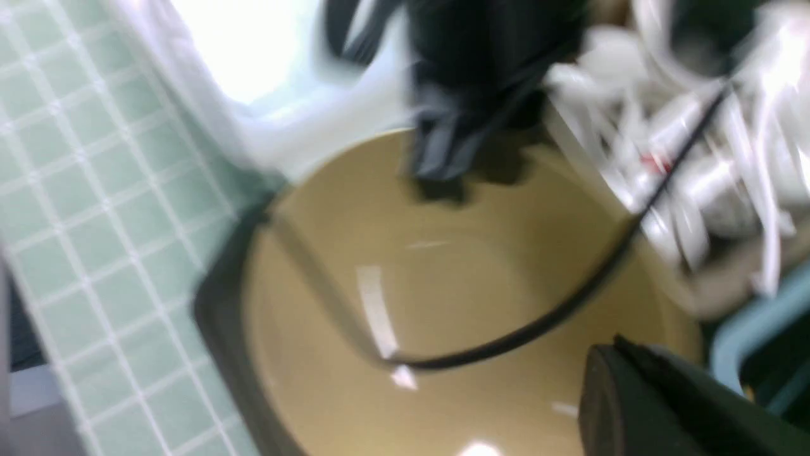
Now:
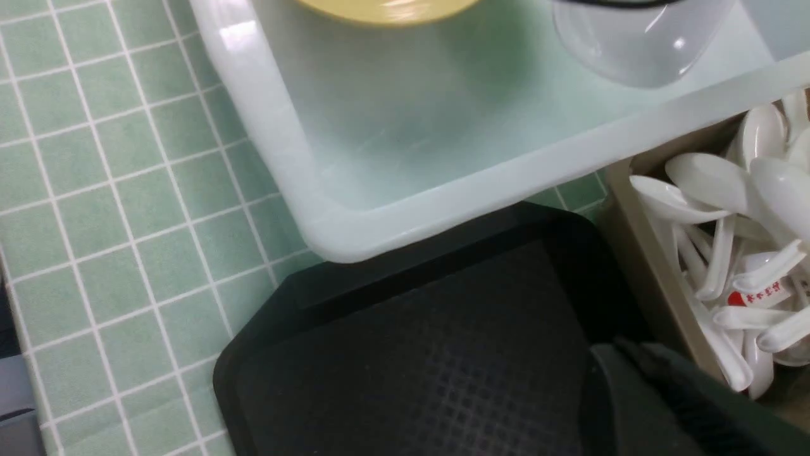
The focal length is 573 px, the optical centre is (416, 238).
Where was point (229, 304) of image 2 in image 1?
[200, 248]
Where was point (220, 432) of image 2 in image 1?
[206, 357]
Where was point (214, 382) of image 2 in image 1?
[195, 316]
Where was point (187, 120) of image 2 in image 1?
[144, 94]
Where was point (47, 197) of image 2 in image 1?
[31, 177]
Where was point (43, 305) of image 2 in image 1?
[39, 268]
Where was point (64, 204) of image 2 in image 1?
[47, 182]
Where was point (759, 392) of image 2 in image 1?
[695, 258]
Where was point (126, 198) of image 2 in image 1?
[99, 169]
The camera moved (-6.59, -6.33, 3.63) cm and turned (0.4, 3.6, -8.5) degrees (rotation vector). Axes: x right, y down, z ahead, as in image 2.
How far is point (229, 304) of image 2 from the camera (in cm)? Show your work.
Same point in image 1: (200, 248)
Lens distortion: small
With the camera's turn undone = (200, 248) rotated by (-0.4, -3.6, 8.5) degrees = (159, 217)
Parallax in y = 217 - 304 = -87 px
Pixels from centre = 217 - 238 = -21 px
Depth = (focal length * move down - pixels from centre * move ahead) / parallax = (573 * (-6.33) - (-21) * 3.63) / (-87) = (-3627.09 - (-76.23)) / (-87) = -3550.86 / (-87) = 40.8 cm
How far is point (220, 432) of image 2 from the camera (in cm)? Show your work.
Same point in image 1: (206, 357)
Lens distortion: small
With the camera's turn undone = (206, 357) rotated by (-0.4, -3.6, 8.5) degrees = (148, 328)
Parallax in y = 328 - 432 = -104 px
Pixels from centre = 328 - 238 = 90 px
Depth = (focal length * move down - pixels from centre * move ahead) / parallax = (573 * (-6.33) - 90 * 3.63) / (-104) = (-3627.09 - 326.7) / (-104) = -3953.79 / (-104) = 38.0 cm
